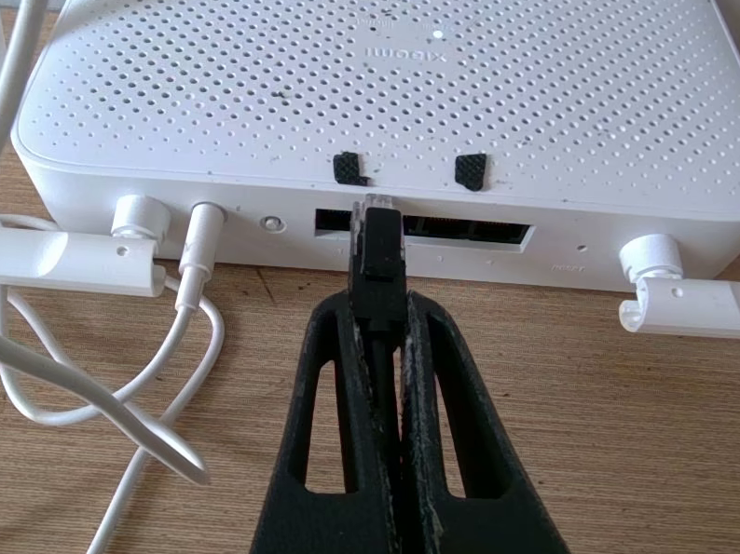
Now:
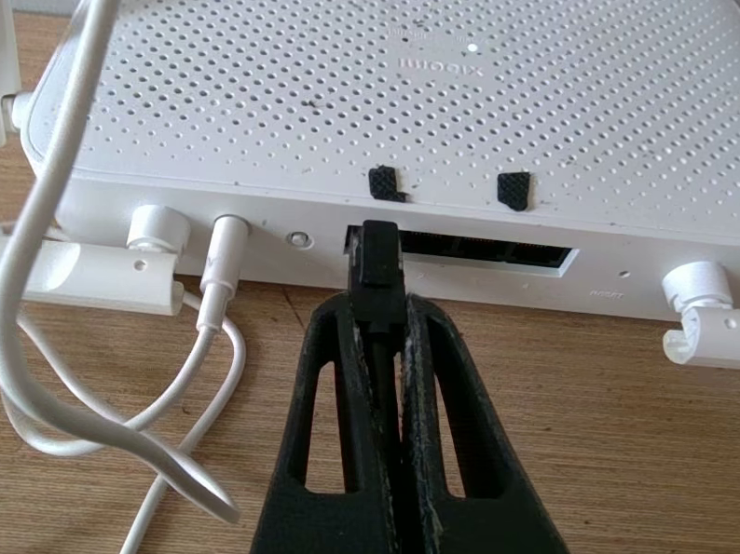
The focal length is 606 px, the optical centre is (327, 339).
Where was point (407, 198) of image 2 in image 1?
[369, 182]
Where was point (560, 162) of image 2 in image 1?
[517, 143]
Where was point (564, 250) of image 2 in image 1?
[523, 227]
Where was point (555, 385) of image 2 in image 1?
[516, 354]
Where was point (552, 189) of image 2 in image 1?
[508, 169]
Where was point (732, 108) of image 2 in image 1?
[688, 85]
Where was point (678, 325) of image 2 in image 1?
[634, 296]
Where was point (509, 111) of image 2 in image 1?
[470, 95]
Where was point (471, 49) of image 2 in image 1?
[436, 36]
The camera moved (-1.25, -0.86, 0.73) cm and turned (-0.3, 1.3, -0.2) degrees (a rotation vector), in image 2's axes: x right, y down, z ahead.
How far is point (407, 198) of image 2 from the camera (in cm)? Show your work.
In image 1: (369, 182)
Lens distortion: small
Corrected for the turn = (369, 182) rotated by (0.3, -1.3, 0.2) degrees = (356, 179)
Disparity in x = 356 - 407 = -51 px
Pixels from centre = 356 - 327 = 29 px
Depth = (focal length · move right - pixels from centre · move ahead) / disparity = (606 · (-1.25) - 29 · 0.73) / (-51) = (-757.5 - 21.17) / (-51) = -778.67 / (-51) = 15.3 cm
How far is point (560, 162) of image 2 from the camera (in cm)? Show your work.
In image 1: (517, 143)
Lens distortion: small
Corrected for the turn = (517, 143) rotated by (0.3, -1.3, 0.2) degrees = (503, 141)
Disparity in x = 503 - 560 = -57 px
Pixels from centre = 503 - 327 = 176 px
Depth = (focal length · move right - pixels from centre · move ahead) / disparity = (606 · (-1.25) - 176 · 0.73) / (-57) = (-757.5 - 128.48) / (-57) = -885.98 / (-57) = 15.5 cm
